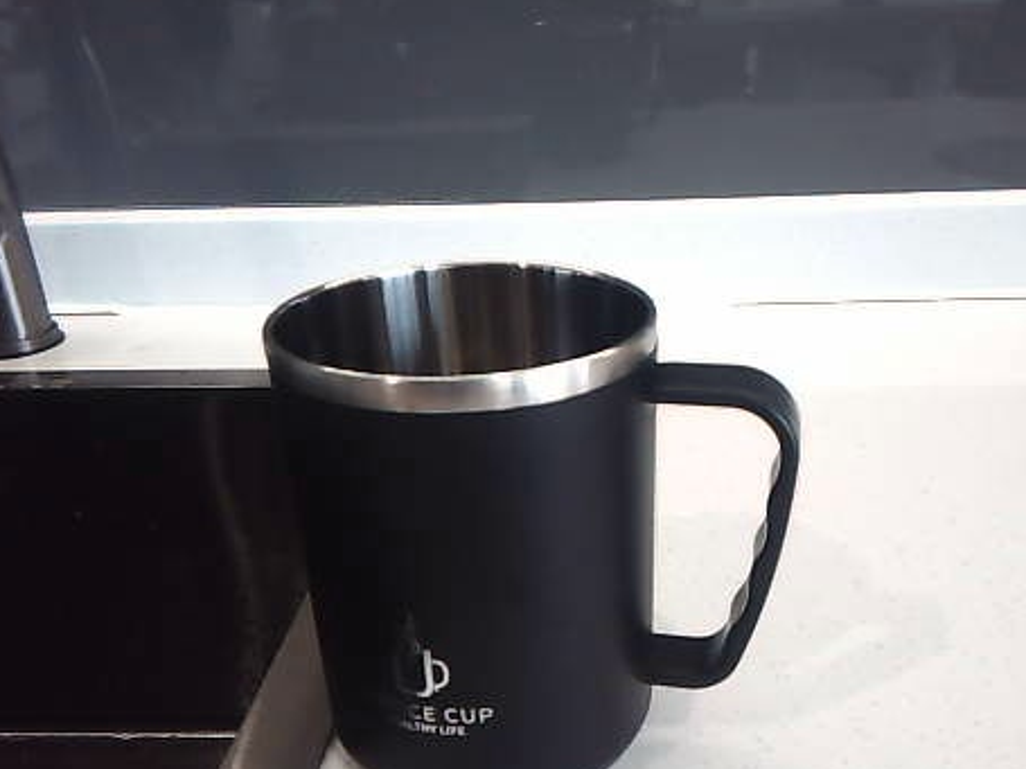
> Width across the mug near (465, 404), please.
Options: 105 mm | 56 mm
105 mm
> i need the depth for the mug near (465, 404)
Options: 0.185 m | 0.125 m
0.185 m
